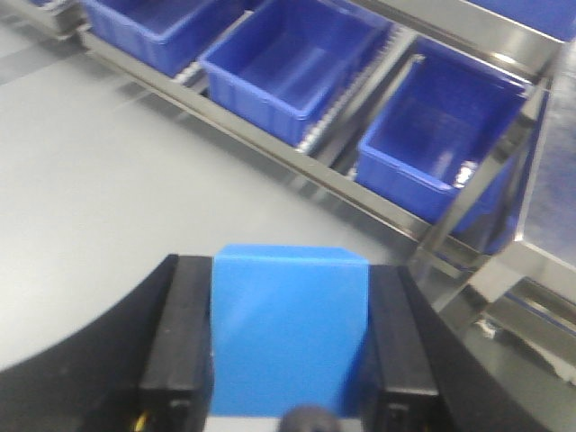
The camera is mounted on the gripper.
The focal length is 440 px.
The camera sees the blue block at [288, 315] at a depth of ten centimetres.
The shelf at [271, 148] lies at roughly one hundred twenty-seven centimetres from the camera.
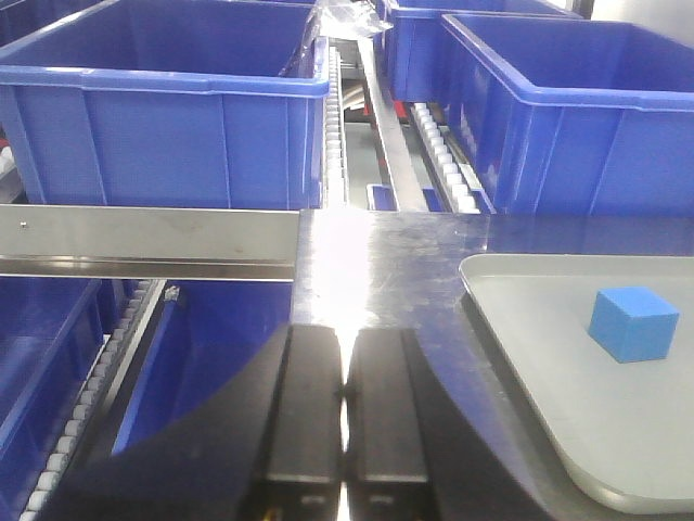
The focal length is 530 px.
The camera sees the point at [576, 274] at a depth of forty-six centimetres.
The shelf at [152, 241] lies at roughly sixty-two centimetres from the camera.
